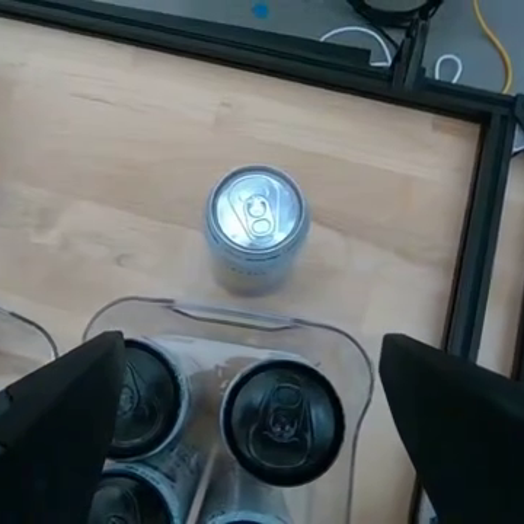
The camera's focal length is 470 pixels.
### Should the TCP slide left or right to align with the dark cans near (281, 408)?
Right

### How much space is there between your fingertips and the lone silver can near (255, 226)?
Around 17.0 cm

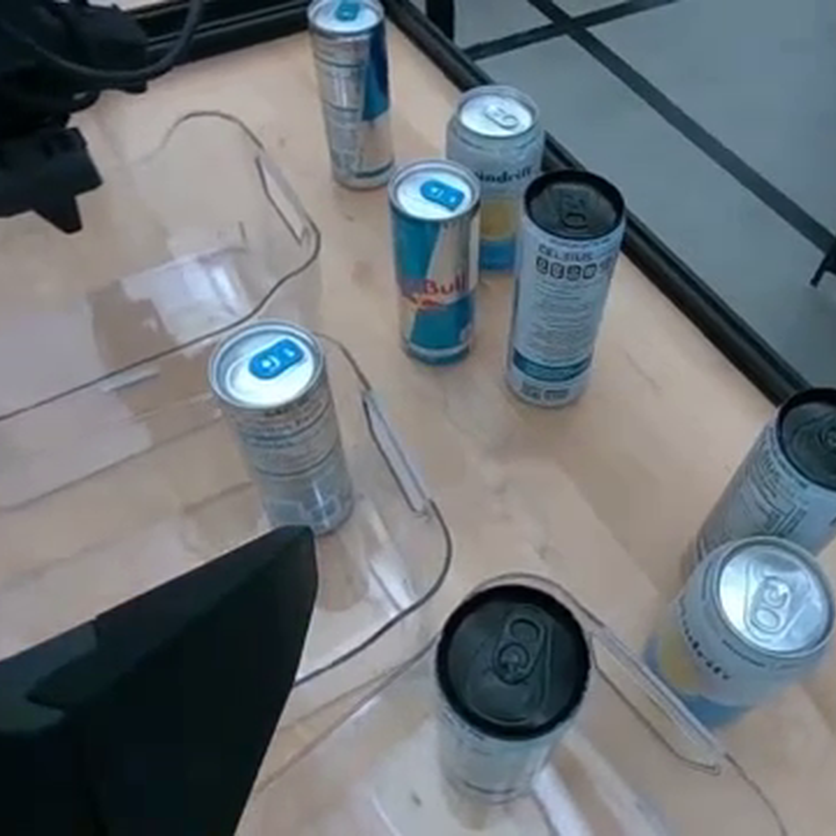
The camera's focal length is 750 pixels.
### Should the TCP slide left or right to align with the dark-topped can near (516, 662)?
Left

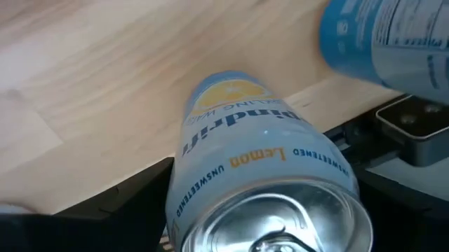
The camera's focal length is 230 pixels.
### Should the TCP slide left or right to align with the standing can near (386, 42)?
Right

